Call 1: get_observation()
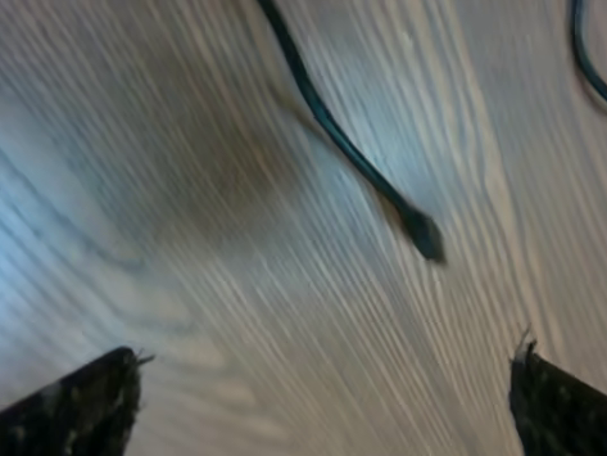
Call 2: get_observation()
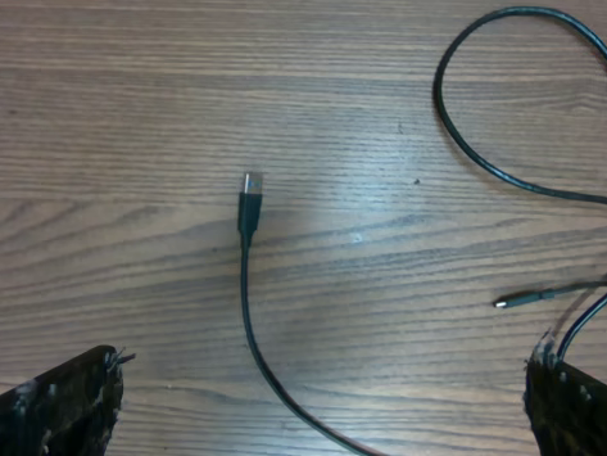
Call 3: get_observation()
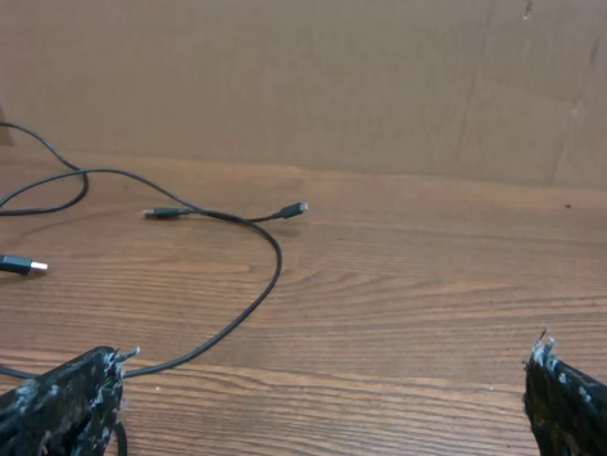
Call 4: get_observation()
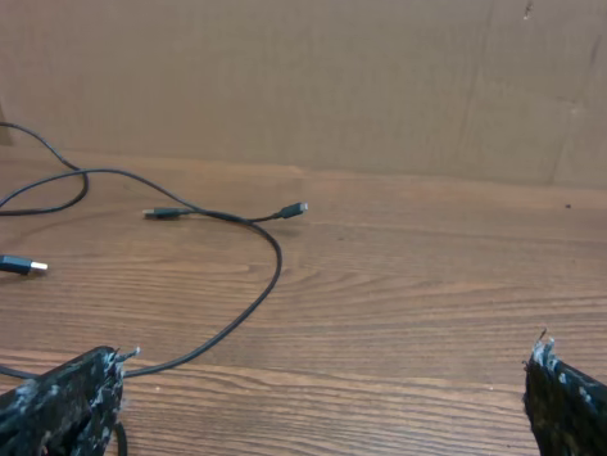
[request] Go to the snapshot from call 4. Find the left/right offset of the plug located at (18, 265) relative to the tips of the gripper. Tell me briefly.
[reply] Just about 26.8 cm left.
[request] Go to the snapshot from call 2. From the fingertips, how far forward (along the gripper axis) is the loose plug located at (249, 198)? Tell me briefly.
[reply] 19.4 cm ahead.
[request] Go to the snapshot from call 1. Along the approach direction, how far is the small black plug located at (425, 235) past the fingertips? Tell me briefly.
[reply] The small black plug located at (425, 235): 10.8 cm.
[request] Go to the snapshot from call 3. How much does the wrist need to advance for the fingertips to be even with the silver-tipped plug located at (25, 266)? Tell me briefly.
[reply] It's 23.4 cm.
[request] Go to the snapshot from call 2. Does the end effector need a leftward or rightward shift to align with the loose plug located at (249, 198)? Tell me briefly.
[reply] Left, judging by the image.
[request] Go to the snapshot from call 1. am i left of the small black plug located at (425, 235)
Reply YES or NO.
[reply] YES
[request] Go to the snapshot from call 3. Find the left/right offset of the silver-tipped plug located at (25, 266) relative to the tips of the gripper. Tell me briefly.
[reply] 26.4 cm left or so.
